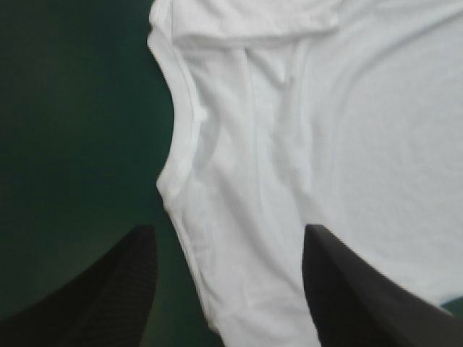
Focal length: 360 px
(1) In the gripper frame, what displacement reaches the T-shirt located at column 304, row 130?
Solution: Right by 0.073 m; down by 0.027 m; forward by 0.229 m.
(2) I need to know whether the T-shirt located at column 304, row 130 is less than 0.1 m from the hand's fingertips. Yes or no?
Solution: No.
